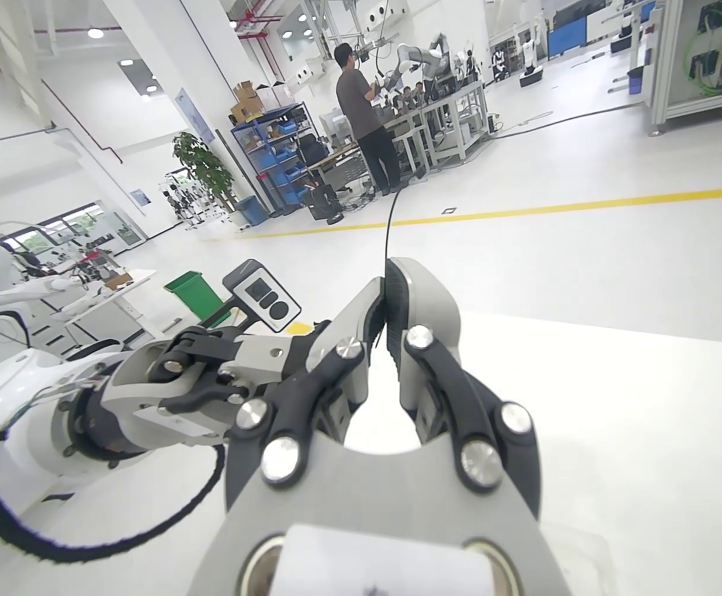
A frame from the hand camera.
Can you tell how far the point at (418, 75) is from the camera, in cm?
313.6 cm
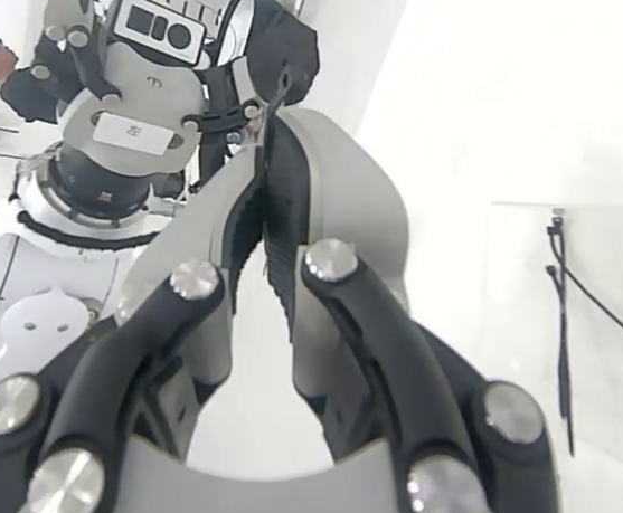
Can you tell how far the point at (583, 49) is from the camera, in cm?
25.9 cm
